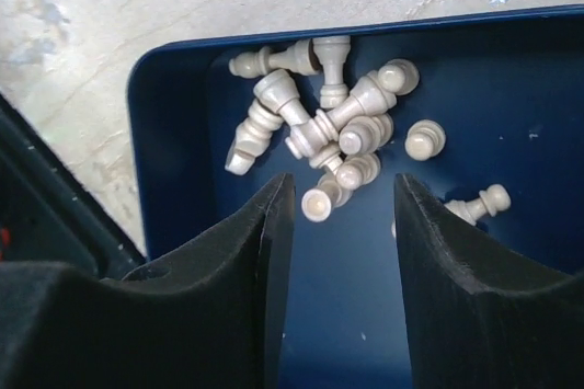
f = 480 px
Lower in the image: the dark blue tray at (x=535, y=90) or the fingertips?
the fingertips
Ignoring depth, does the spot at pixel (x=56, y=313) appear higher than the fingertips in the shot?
no
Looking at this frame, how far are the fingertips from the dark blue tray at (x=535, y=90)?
95 mm
